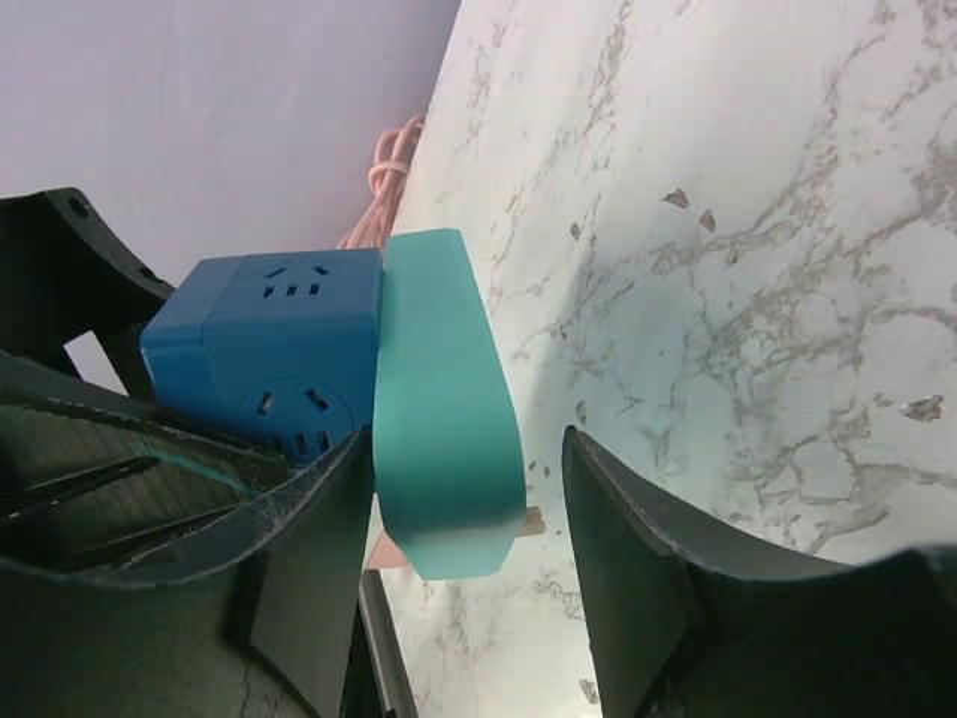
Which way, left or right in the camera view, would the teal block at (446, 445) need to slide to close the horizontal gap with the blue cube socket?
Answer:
left
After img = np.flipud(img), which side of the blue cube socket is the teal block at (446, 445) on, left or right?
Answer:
right
